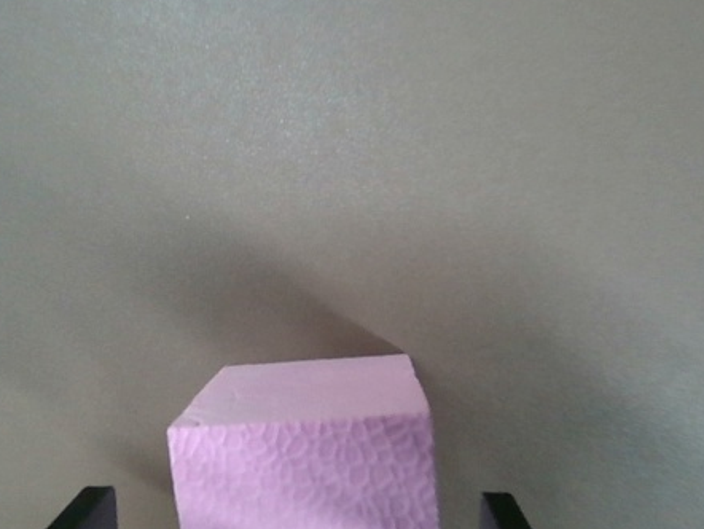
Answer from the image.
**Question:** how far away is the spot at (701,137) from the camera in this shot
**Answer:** It's about 19.2 cm away.

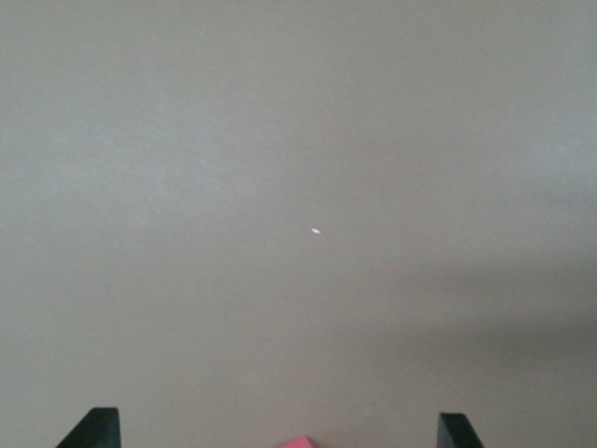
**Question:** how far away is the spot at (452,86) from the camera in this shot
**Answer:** It's about 59.9 cm away.

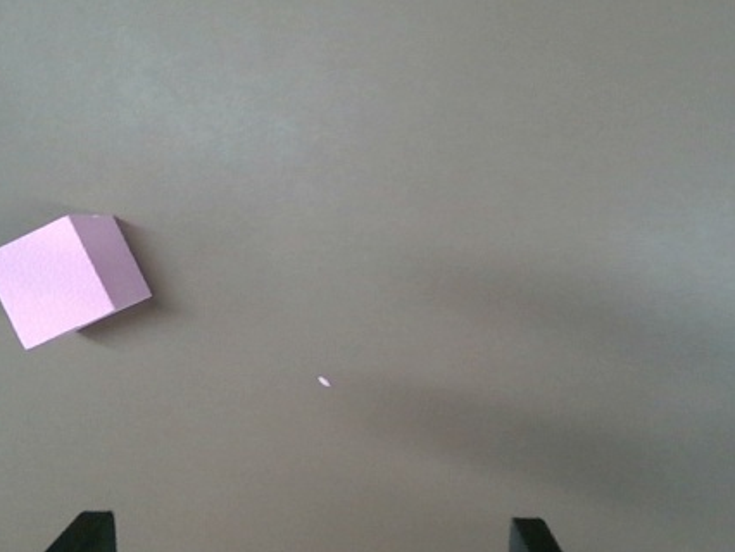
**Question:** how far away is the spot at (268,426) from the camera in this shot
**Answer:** It's about 44.6 cm away.

